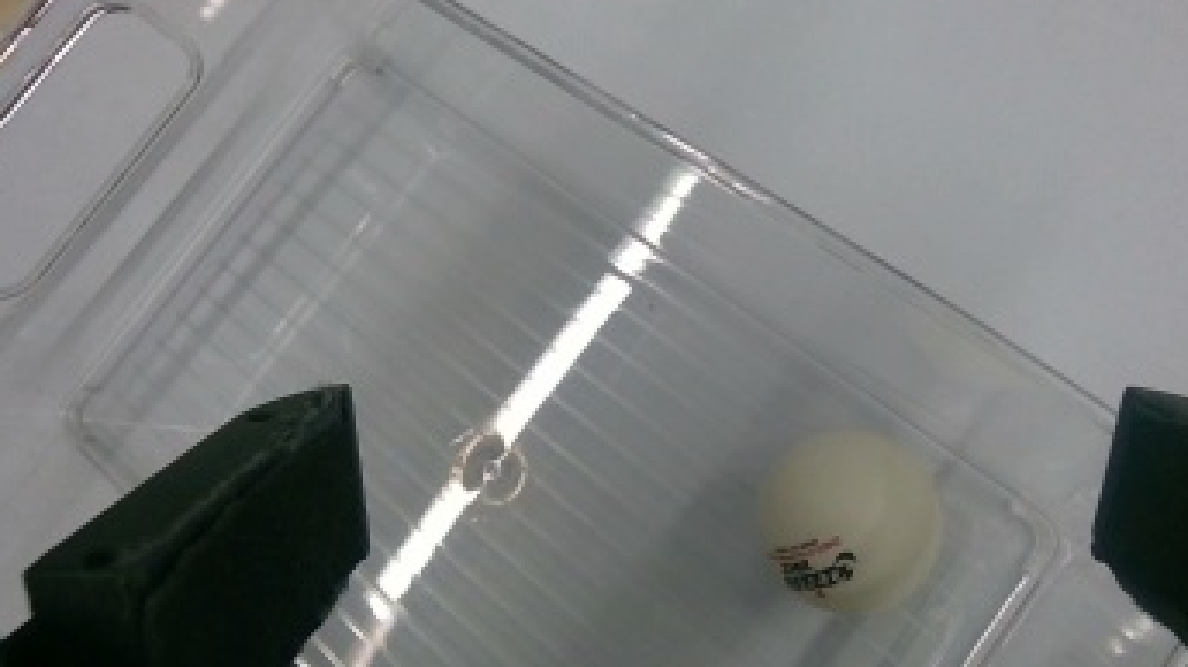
Would the white ball near 847,499 go between two walls 0.05 m apart? Write 1 for yes and 0 for no.

1

